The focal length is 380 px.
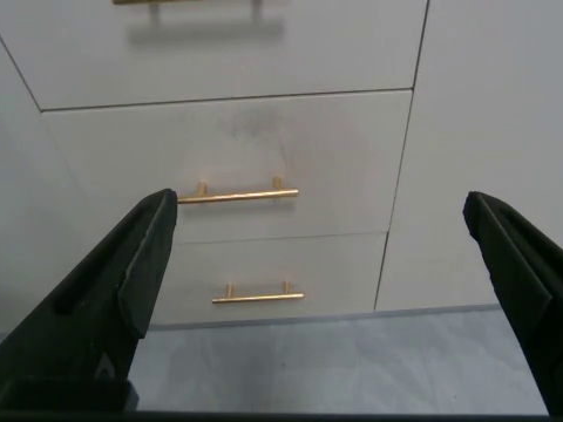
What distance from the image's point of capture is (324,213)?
0.530 metres

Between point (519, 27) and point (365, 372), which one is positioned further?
point (365, 372)

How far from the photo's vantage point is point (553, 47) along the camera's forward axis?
37.1cm

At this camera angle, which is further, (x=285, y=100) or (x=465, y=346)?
(x=465, y=346)

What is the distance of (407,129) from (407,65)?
0.263 ft

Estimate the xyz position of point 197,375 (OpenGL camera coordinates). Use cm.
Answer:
(-16.3, -32.3, -75.3)

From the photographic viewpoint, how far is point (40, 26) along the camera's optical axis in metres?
0.343

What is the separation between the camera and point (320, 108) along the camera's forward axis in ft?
1.350

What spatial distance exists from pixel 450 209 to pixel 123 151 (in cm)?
43.7

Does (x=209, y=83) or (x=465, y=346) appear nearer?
(x=209, y=83)

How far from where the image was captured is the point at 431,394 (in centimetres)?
69.0

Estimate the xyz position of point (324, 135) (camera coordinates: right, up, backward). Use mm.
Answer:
(49, 87, -436)

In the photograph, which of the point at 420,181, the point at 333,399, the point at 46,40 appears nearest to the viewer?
the point at 46,40

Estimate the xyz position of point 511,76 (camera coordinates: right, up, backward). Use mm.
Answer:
(244, 142, -393)

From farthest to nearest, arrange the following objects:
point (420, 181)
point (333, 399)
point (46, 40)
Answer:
point (333, 399) > point (420, 181) > point (46, 40)

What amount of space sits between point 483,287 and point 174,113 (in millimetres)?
621

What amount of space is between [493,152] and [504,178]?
2.20 inches

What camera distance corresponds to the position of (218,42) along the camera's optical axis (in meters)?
0.359

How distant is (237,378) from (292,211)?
0.402 m

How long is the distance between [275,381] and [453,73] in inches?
24.07

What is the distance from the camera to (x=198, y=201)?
477 mm

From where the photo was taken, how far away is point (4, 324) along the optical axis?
28.21 inches

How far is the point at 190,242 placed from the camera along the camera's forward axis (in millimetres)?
554
